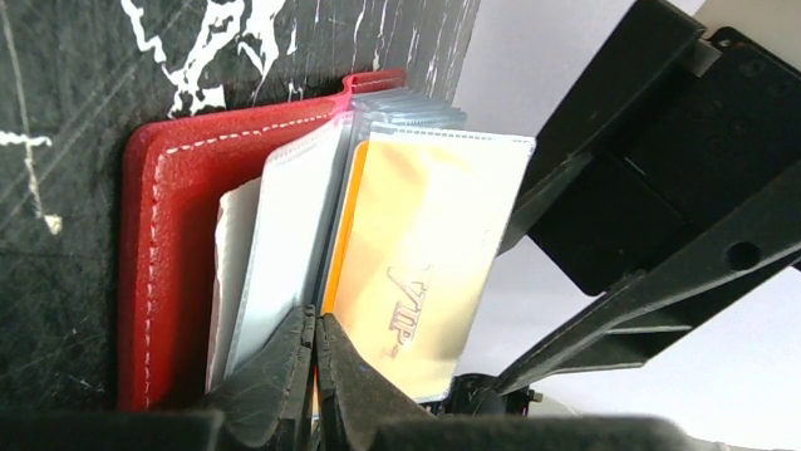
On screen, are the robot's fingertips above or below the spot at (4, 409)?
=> Above.
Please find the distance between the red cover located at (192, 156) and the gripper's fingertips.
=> Roughly 3.1 inches.
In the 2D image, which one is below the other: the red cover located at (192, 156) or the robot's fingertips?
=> The robot's fingertips.
